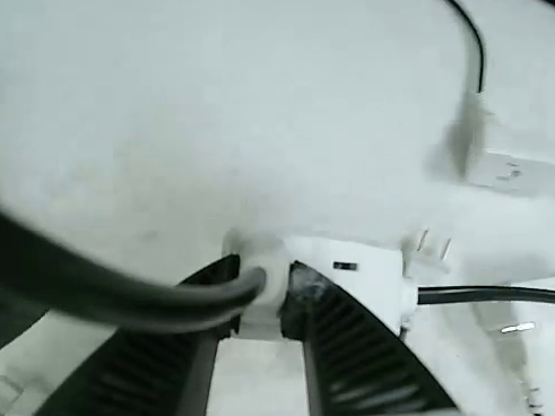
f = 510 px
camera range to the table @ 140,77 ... 13.7 inches
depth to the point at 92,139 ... 12.5 inches
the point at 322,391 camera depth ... 3.6 inches
